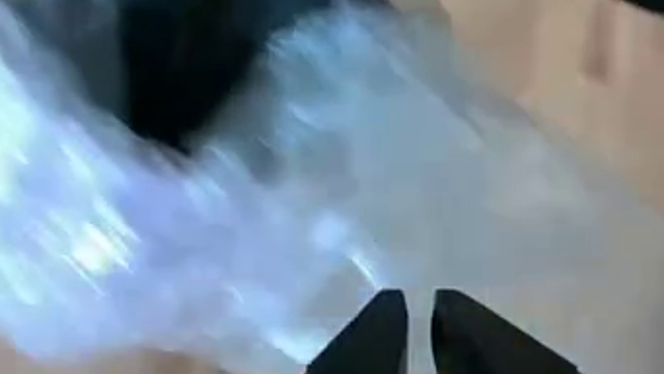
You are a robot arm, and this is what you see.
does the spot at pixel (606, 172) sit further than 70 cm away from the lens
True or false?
False

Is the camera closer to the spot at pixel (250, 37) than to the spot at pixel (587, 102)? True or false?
True

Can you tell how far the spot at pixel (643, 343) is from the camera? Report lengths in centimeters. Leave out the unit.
27.2

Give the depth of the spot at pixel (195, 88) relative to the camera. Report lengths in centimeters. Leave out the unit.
16.2

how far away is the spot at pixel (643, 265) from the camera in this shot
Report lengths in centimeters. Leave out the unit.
28.8

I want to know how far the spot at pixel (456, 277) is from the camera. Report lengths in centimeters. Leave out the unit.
25.2

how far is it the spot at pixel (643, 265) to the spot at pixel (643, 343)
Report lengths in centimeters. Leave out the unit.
3.8

